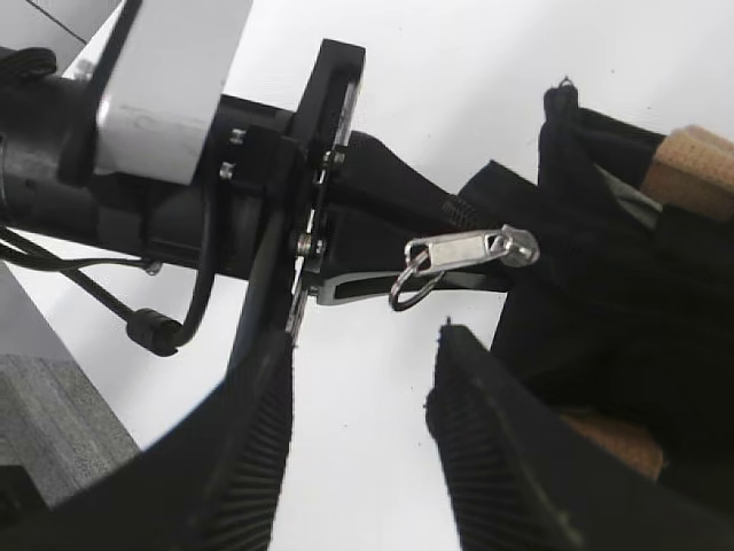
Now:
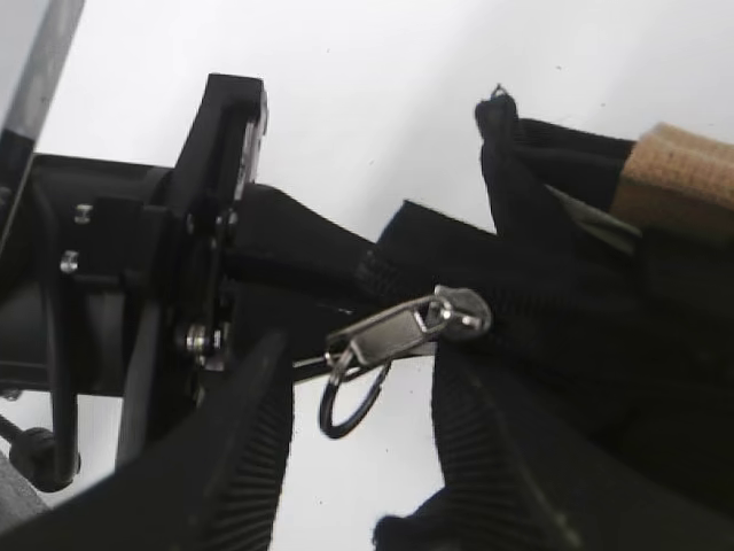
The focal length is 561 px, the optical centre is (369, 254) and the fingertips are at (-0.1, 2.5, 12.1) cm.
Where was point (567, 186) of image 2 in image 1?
[608, 164]
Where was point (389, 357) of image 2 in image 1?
[456, 270]
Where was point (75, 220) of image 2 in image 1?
[230, 141]
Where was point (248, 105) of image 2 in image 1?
[353, 68]
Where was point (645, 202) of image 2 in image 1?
[668, 182]
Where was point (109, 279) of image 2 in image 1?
[255, 187]
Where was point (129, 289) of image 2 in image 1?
[267, 197]
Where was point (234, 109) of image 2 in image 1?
[341, 70]
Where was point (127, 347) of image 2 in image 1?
[257, 241]
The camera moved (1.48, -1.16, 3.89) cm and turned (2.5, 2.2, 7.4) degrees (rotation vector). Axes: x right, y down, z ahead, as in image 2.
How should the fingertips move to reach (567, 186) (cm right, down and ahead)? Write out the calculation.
Match in image 1: (608, 164)
Lens distortion: small
Without the rotation = (608, 164) rotated by (-2.5, -2.2, -7.4) degrees = (570, 162)
Shift in y = 162 - 186 = -24 px
Pixels from centre = 162 - 254 = -92 px
Depth = (focal length * move down - pixels from centre * move ahead) / shift = (561 * (-1.16) - (-92) * 3.89) / (-24) = (-650.76 - (-357.88)) / (-24) = -292.88 / (-24) = 12.2 cm
Right of the camera = (x - centre x) * depth / focal length = (567 - 369) * 12.2 / 561 = 4.3 cm
Down from the camera = (y - centre y) * depth / focal length = (186 - 254) * 12.2 / 561 = -1.5 cm
Offset = (right, down, depth) - fingertips = (4.3, -1.5, 12.2) - (-0.1, 2.5, 12.1) = (4.4, -4.0, 0.1) cm
Would the fingertips close on that exact spot? no
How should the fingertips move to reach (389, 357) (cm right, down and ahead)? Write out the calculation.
Match in image 1: (456, 270)
Lens distortion: small
Without the rotation = (456, 270) rotated by (-2.5, -2.2, -7.4) degrees = (437, 284)
Shift in y = 284 - 357 = -73 px
Pixels from centre = 284 - 254 = 30 px
Depth = (focal length * move down - pixels from centre * move ahead) / shift = (561 * (-1.16) - 30 * 3.89) / (-73) = (-650.76 - 116.7) / (-73) = -767.46 / (-73) = 10.5 cm
Right of the camera = (x - centre x) * depth / focal length = (389 - 369) * 10.5 / 561 = 0.4 cm
Down from the camera = (y - centre y) * depth / focal length = (357 - 254) * 10.5 / 561 = 1.9 cm
Offset = (right, down, depth) - fingertips = (0.4, 1.9, 10.5) - (-0.1, 2.5, 12.1) = (0.5, -0.6, -1.6) cm
Would the fingertips close on that exact spot? maybe
